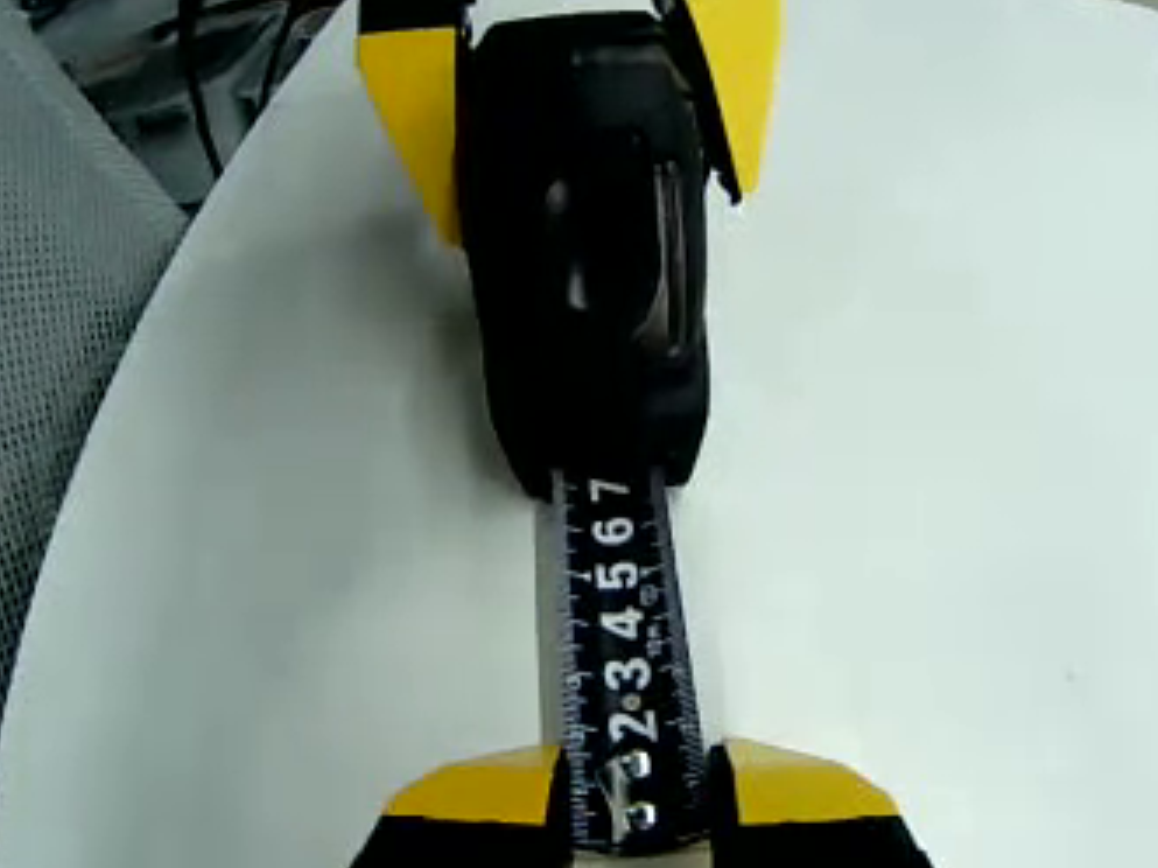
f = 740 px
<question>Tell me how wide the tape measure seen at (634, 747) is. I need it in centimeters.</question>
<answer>2.2 cm</answer>
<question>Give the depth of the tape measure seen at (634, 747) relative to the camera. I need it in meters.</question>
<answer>0.110 m</answer>
